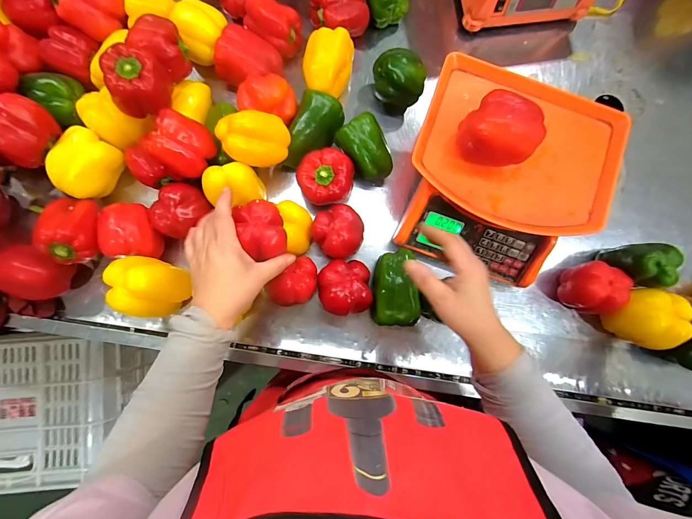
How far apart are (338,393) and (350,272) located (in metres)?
0.222

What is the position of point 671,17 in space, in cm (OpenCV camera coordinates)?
(67.9, -50.5, 67.1)

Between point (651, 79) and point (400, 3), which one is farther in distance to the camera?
point (651, 79)

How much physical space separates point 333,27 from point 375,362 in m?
0.550

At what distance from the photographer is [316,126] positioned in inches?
20.13

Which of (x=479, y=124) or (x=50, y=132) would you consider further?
(x=50, y=132)

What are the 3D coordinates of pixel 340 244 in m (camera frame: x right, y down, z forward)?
(-0.009, -0.023, 0.473)

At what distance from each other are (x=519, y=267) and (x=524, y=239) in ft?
0.160

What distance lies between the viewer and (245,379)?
4.086ft

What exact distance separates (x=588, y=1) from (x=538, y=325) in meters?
0.578

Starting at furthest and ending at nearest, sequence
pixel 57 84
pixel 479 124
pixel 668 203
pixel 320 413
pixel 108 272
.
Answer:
pixel 668 203, pixel 57 84, pixel 108 272, pixel 479 124, pixel 320 413

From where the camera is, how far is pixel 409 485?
0.205 meters

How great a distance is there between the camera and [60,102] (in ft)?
1.614

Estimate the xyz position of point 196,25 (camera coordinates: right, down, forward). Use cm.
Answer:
(-23.4, -36.6, 49.9)

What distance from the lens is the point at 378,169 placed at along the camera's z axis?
516mm

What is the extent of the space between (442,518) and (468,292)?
20.3 cm

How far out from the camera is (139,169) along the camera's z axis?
1.592ft

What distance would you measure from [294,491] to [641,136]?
0.786 metres

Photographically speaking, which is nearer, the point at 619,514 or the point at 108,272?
the point at 619,514

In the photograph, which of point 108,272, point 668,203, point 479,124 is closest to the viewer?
point 479,124

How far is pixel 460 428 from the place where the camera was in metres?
0.243

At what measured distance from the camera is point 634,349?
57.5 centimetres

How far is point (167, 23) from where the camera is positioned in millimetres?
468
